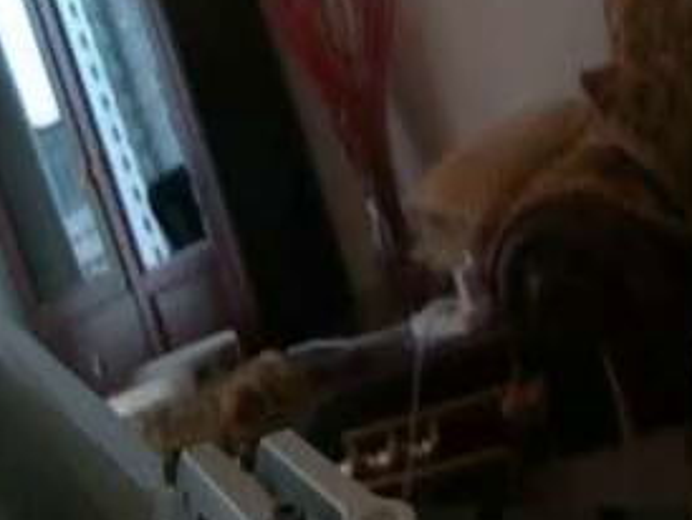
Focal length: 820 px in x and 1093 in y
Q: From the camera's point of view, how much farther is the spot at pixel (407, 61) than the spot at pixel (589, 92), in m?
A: 1.11 m.
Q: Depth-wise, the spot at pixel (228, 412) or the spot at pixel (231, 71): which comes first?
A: The spot at pixel (228, 412).
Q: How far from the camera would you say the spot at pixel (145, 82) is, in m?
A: 2.53 m.
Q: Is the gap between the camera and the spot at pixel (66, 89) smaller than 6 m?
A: Yes.
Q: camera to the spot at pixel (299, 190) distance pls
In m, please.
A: 2.70 m.
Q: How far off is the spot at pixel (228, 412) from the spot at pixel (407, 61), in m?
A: 1.45 m.
